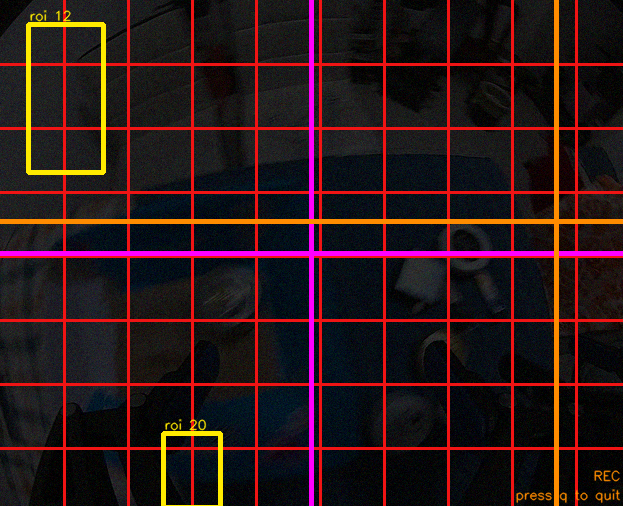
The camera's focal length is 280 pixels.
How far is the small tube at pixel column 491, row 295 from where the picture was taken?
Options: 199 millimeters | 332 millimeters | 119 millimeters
332 millimeters
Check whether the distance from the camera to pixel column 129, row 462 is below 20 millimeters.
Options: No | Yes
No
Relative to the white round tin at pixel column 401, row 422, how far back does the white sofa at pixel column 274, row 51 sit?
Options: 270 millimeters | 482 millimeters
482 millimeters
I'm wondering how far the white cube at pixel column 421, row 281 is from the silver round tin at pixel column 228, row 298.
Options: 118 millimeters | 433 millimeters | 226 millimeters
226 millimeters
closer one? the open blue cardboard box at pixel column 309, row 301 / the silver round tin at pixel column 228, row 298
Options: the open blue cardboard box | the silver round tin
the open blue cardboard box
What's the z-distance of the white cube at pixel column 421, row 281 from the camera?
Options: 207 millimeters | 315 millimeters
315 millimeters
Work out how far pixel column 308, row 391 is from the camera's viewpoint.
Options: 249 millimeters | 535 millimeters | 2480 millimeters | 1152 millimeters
249 millimeters
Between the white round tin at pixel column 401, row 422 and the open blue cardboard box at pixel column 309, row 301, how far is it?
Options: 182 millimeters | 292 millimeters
182 millimeters
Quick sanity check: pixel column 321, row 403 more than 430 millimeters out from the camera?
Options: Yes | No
No
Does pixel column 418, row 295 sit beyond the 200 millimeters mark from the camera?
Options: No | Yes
Yes
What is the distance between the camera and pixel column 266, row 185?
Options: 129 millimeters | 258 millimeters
258 millimeters
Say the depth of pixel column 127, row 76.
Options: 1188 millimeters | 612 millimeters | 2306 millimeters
612 millimeters
